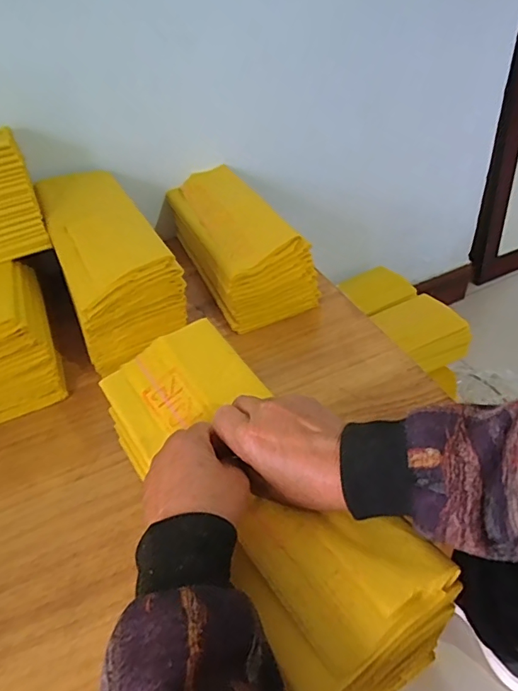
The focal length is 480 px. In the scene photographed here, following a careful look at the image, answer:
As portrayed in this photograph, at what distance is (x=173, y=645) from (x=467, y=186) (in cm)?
118.6

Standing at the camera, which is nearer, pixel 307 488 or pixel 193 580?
pixel 193 580

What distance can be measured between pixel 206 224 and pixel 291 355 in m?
0.249

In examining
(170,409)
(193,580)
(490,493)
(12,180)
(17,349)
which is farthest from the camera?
(12,180)

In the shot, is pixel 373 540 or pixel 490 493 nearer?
pixel 490 493

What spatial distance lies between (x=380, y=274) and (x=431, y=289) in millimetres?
311

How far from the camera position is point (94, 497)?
1.599ft

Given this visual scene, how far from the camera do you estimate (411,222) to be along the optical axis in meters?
1.229

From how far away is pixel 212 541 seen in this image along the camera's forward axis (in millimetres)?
272

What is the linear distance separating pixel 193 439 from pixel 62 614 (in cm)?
21.8

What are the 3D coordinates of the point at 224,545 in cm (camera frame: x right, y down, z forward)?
(-2.0, 11.5, 27.5)

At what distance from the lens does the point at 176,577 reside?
248 millimetres

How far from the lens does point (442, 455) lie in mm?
277

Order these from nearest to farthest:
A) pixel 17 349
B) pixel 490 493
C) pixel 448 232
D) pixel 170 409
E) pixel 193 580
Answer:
pixel 193 580 < pixel 490 493 < pixel 170 409 < pixel 17 349 < pixel 448 232

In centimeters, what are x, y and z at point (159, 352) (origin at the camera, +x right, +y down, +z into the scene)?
(-9.5, 0.7, 45.7)

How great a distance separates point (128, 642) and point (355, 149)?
3.717 feet

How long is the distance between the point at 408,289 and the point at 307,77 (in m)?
0.549

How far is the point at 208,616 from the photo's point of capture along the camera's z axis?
0.755 feet

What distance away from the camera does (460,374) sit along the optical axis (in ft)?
3.693

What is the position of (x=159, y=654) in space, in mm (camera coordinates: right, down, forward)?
(-45, 140, 215)

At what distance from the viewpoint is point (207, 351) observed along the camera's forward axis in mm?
455

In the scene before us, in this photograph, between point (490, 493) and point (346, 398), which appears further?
point (346, 398)

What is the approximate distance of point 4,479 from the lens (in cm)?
51.8
